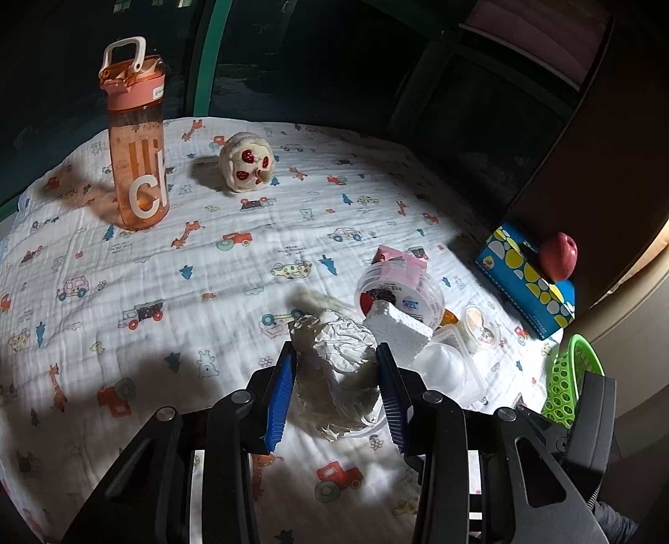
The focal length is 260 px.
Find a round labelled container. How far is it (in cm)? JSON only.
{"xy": [398, 282], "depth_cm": 22.3}
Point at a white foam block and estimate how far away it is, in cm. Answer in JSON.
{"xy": [405, 335], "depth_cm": 22.1}
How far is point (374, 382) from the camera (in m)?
0.11
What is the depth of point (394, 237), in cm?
40.2
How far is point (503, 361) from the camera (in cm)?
30.5
